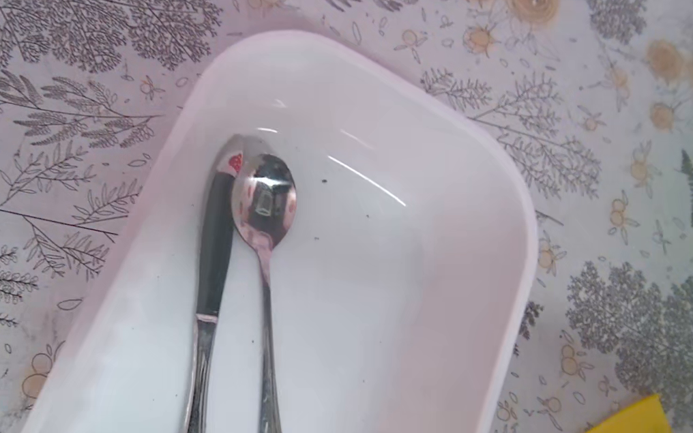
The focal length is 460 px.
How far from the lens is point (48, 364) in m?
0.189

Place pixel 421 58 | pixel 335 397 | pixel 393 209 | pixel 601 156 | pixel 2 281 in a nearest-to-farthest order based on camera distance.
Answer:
pixel 2 281, pixel 335 397, pixel 393 209, pixel 421 58, pixel 601 156

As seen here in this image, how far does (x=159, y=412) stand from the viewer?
0.672 feet

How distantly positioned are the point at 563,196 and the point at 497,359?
6.06 inches

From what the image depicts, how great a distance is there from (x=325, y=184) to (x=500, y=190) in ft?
0.285

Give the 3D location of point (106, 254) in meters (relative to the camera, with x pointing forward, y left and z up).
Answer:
(0.210, 0.121, -0.018)

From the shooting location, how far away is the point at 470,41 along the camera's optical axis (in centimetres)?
32.8

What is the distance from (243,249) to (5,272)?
0.393 feet

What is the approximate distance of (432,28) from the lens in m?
0.318

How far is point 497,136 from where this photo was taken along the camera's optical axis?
321mm

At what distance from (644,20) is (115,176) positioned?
1.228ft

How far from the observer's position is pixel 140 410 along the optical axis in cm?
20.1

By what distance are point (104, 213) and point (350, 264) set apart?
13.6 cm

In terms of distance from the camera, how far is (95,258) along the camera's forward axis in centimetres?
20.7

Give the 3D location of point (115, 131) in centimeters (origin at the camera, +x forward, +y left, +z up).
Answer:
(22.4, 12.2, 4.2)

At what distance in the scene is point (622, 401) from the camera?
0.319 meters

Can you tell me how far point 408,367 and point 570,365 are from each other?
105mm

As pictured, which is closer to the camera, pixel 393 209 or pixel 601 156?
pixel 393 209

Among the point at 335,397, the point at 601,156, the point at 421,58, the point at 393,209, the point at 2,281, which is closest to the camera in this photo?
the point at 2,281

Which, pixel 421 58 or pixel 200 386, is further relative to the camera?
pixel 421 58

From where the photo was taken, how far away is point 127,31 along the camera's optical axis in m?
0.237

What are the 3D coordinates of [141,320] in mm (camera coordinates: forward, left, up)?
(210, 103, -49)

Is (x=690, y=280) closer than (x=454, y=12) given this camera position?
No
